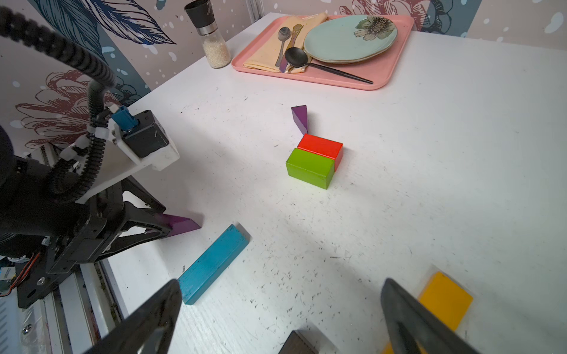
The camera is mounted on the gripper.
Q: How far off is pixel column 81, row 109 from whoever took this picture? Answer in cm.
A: 51.5 centimeters
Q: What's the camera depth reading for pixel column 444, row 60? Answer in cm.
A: 37.9 centimeters
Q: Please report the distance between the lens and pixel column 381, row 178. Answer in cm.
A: 27.2 centimeters
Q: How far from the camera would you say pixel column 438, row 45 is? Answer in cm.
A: 40.6 centimeters
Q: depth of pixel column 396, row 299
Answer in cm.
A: 8.4 centimeters
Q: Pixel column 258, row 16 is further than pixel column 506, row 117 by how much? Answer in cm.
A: 44.6 centimeters
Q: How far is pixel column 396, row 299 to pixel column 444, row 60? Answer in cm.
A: 46.5 centimeters
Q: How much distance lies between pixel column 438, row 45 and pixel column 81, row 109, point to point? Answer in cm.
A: 85.3 centimeters
